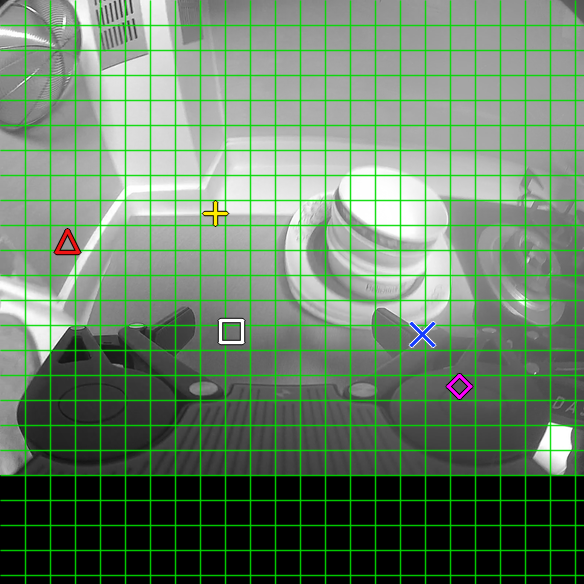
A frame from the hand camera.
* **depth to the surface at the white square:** 11.4 inches.
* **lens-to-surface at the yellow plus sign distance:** 16.8 inches.
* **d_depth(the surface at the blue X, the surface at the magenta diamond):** 1.6 inches.
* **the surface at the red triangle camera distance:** 10.9 inches.
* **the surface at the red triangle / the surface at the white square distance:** 10.0 inches.
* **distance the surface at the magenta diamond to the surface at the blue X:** 1.6 inches.
